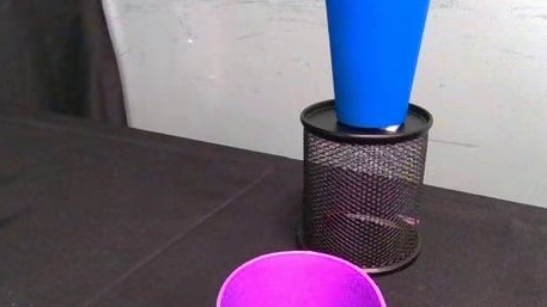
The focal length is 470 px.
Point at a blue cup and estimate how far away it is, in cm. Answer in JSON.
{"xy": [377, 20], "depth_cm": 25.9}
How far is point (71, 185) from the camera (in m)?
0.465
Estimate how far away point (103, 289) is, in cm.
30.7
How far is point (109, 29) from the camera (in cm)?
97.7
